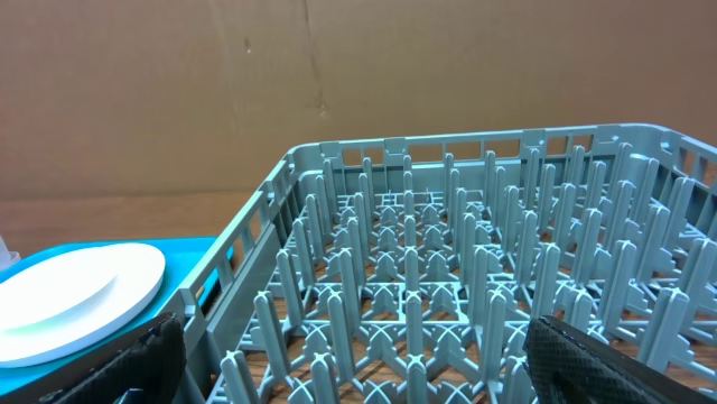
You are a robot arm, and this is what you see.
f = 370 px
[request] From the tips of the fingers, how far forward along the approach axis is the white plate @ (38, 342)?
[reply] 15.9cm
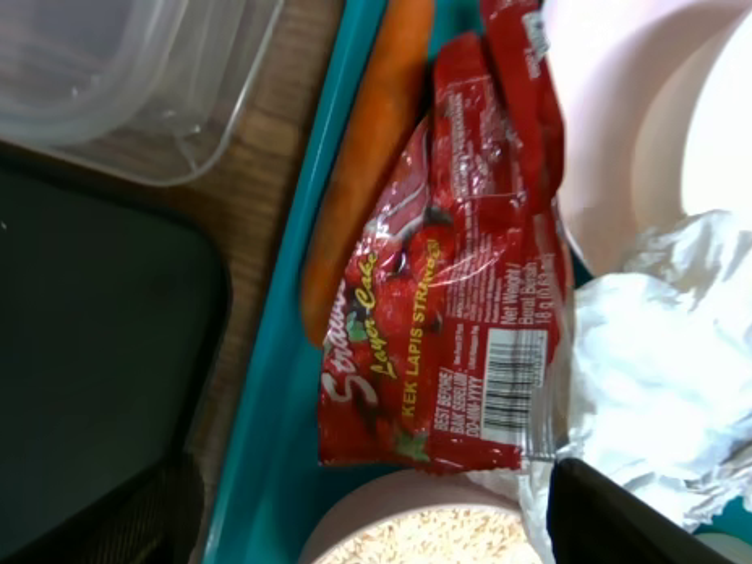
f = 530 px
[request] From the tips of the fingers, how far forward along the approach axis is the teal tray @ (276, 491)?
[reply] 7.6cm
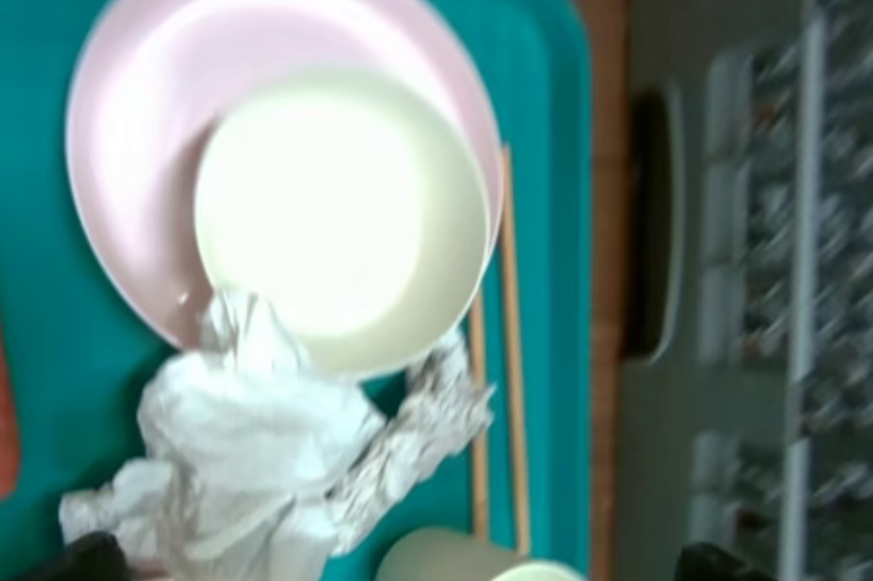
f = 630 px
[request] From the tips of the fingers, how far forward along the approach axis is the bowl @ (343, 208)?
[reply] 21.2cm
